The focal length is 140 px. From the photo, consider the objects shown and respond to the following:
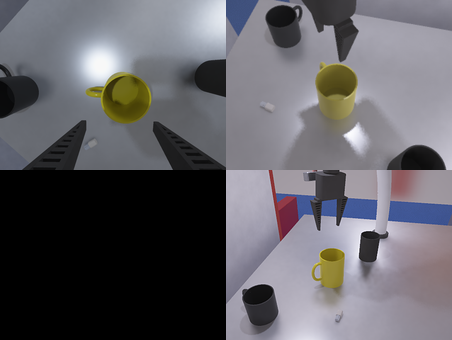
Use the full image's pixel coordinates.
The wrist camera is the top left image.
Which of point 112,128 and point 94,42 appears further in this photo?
point 112,128

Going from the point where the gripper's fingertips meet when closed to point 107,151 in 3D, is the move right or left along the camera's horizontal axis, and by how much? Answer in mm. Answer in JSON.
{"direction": "left", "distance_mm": 23}

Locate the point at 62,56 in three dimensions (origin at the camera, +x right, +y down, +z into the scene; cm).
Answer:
(-12.5, -7.0, 34.0)

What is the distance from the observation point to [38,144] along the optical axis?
371 millimetres

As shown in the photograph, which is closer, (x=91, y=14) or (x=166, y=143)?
(x=166, y=143)

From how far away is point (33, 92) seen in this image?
0.33m

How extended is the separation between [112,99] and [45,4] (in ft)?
0.92

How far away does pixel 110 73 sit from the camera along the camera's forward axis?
13.55 inches

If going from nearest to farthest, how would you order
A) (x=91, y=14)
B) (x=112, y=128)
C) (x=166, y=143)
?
(x=166, y=143)
(x=91, y=14)
(x=112, y=128)

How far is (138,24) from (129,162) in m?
0.36

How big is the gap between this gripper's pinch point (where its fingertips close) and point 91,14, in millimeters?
291

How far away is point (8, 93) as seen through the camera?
0.35m

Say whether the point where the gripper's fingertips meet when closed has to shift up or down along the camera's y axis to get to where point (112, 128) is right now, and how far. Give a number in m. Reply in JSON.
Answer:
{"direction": "down", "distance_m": 0.077}

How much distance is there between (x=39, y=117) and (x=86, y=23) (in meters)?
0.27

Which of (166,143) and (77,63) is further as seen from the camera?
(77,63)

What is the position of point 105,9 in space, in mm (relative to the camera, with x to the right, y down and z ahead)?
(-19, -181, 325)

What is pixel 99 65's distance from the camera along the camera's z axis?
342 millimetres

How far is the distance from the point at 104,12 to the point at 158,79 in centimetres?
21.1

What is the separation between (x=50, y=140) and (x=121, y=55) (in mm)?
297

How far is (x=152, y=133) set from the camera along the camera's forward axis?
36.4cm

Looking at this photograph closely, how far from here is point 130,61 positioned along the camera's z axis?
34.0 cm

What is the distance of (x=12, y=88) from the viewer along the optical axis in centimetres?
26.7

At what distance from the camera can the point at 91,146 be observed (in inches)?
14.06

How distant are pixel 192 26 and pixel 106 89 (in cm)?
26.0

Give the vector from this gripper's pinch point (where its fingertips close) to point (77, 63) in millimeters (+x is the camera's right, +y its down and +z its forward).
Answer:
(-96, -94, 209)

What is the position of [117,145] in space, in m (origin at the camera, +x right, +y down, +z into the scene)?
(0.012, 0.165, 0.370)

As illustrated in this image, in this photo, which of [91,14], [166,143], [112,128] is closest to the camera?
[166,143]
